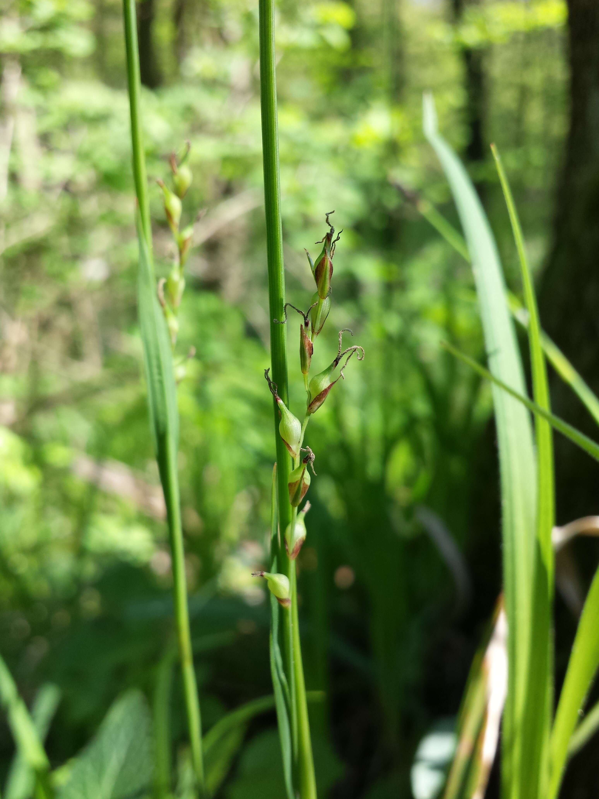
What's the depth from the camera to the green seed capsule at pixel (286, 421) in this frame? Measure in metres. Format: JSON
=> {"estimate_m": 0.066}
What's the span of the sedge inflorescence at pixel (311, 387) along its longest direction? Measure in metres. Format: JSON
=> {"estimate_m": 0.033}
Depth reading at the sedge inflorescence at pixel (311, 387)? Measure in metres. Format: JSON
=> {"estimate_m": 0.067}
